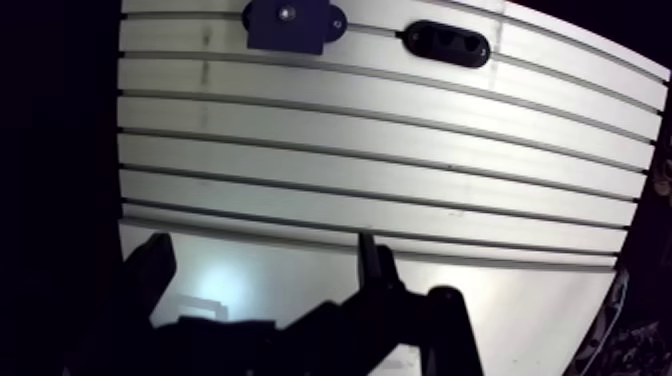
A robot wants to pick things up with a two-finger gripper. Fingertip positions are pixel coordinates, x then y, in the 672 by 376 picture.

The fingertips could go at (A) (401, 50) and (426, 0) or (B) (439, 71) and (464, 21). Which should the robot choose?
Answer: B

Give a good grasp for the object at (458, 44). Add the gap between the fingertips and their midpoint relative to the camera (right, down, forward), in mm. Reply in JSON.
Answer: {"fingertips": [[455, 78], [462, 17]], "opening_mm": 73, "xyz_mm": [145, -172, 396]}

